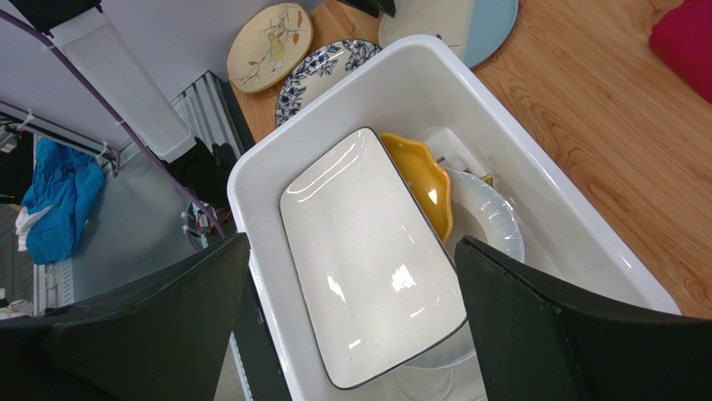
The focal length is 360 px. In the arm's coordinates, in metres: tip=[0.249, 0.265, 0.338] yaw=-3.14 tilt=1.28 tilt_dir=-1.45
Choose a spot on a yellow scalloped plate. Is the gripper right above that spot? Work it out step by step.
Yellow scalloped plate: pixel (426, 177)
Where the gripper would land: (432, 290)
Gap right in the image ~ -0.005 m
Gap up in the image ~ 0.126 m
Image right, in the arm's axes = (cos(yaw), sin(yaw)) = (cos(-3.14), sin(-3.14)) = (-1.000, -0.002)
Image up, in the arm's axes = (-sin(yaw), cos(yaw)) = (0.002, -1.000)
Move = gap right * image right + gap up * image up = -0.005 * (-1.000, -0.002) + 0.126 * (0.002, -1.000) = (0.005, -0.126) m
Target = tip + move = (0.249, 0.265) + (0.005, -0.126) = (0.254, 0.139) m
Distance to move = sqrt(0.005**2 + (-0.126)**2) = 0.126 m
Lined up (within 0.02 m)? 0.126 >= 0.02, so no
